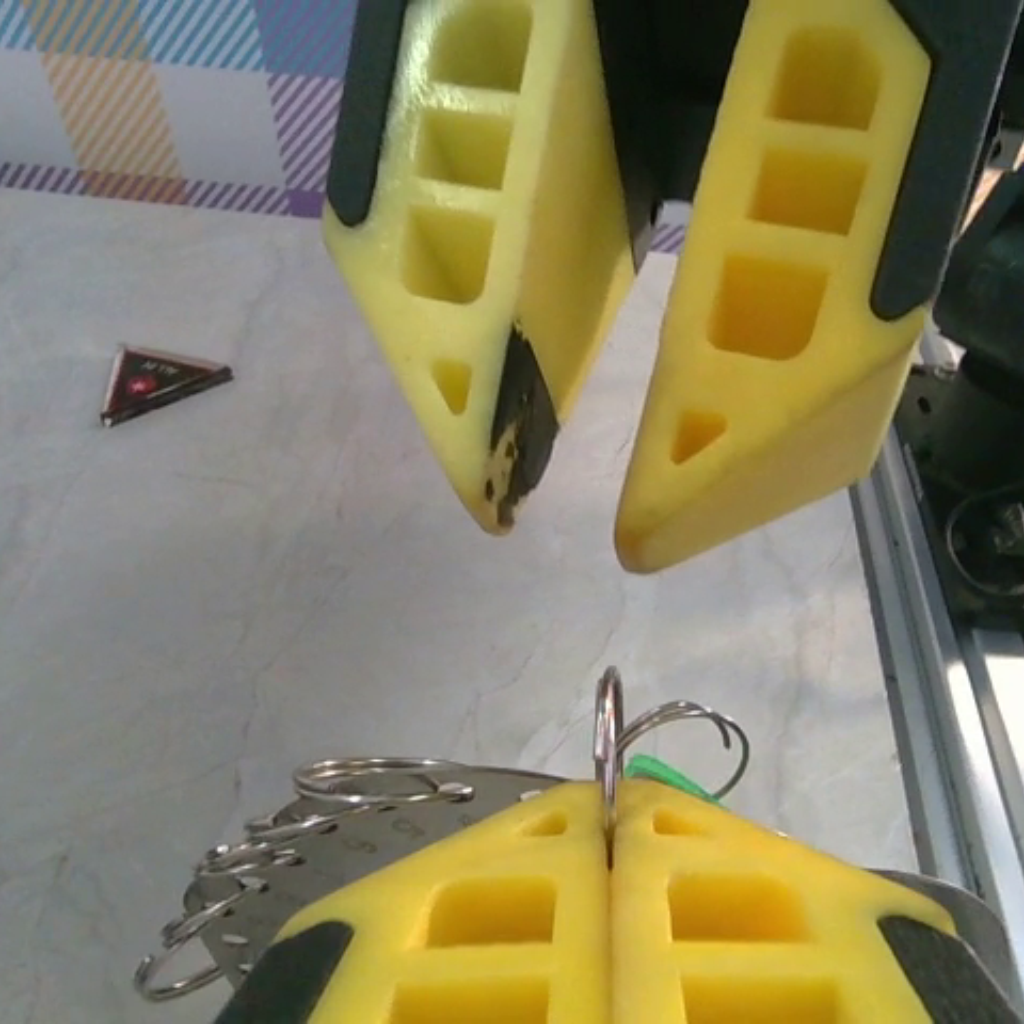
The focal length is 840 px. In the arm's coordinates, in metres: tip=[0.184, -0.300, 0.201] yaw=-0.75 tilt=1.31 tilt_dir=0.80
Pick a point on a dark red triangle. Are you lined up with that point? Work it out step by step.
Dark red triangle: pixel (156, 387)
Spot straight below the gripper: below the image
Gap right in the image ≈ -0.228 m
Gap up in the image ≈ 0.333 m
Image right, in the arm's axes = (cos(yaw), sin(yaw)) = (cos(-0.75), sin(-0.75)) = (0.732, -0.682)
Image up, in the arm's axes = (-sin(yaw), cos(yaw)) = (0.682, 0.732)
Move = gap right × image right + gap up × image up = -0.228 × (0.732, -0.682) + 0.333 × (0.682, 0.732) = (0.060, 0.399) m
New position = tip + move = (0.184, -0.300) + (0.060, 0.399) = (0.244, 0.099) m
Distance to move = √(0.060² + 0.399²) = 0.403 m
Lined up (within 0.02 m)? 0.403 ≥ 0.02, so no
